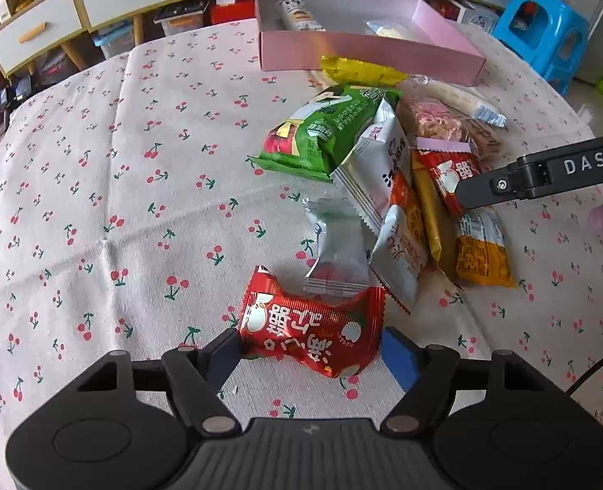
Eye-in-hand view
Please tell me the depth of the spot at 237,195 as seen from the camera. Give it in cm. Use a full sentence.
Measured from the camera, the spot at 237,195 is 20.2 cm away.

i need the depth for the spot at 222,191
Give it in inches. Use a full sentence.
The spot at 222,191 sits 8.0 in from the camera.

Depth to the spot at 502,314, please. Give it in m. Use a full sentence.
The distance between the lens and the spot at 502,314 is 0.173 m.

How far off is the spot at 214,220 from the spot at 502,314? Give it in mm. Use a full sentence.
The actual distance between the spot at 502,314 and the spot at 214,220 is close to 200 mm.

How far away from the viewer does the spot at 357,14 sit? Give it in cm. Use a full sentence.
In camera coordinates, the spot at 357,14 has a depth of 36.2 cm.

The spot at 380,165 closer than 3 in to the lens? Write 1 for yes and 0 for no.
0

